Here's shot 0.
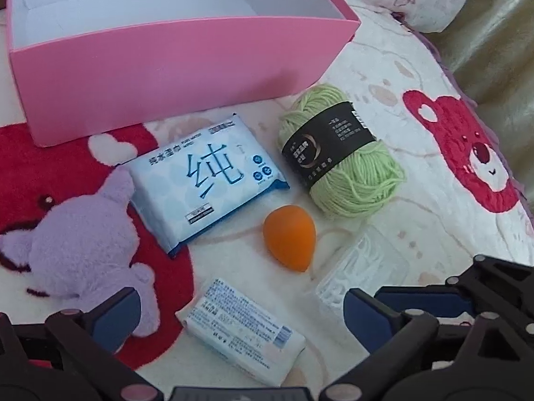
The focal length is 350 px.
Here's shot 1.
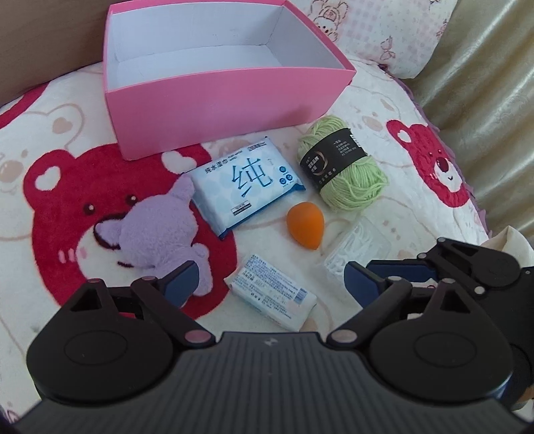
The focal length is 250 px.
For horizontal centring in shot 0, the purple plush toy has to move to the right.
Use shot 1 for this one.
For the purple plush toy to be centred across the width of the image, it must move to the right.
